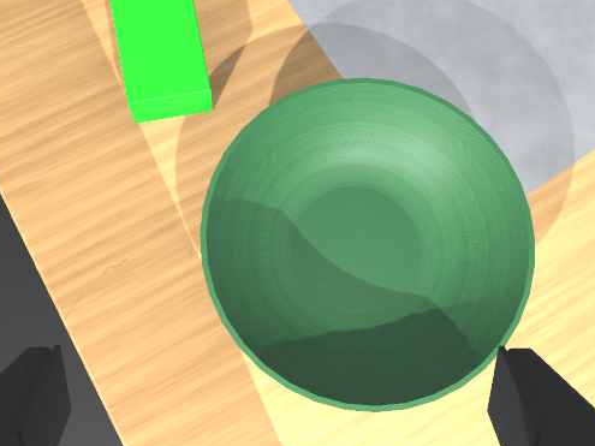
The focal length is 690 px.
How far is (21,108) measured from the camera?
0.393m

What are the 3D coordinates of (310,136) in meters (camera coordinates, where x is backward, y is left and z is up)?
(-0.385, -0.007, 0.048)

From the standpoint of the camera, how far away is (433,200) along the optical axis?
396 millimetres

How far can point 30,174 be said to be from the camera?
15.20 inches

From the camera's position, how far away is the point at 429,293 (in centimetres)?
38.8

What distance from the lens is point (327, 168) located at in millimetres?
396

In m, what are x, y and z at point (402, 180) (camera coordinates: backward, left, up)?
(-0.399, -0.060, 0.024)

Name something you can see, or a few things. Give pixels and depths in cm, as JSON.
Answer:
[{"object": "bowl", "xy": [367, 244], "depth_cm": 39.2}, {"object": "block", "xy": [156, 30], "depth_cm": 37.7}]

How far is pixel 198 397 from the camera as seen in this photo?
37.1 centimetres

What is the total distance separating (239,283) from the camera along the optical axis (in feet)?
1.186

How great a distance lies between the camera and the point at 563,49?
1.423 ft
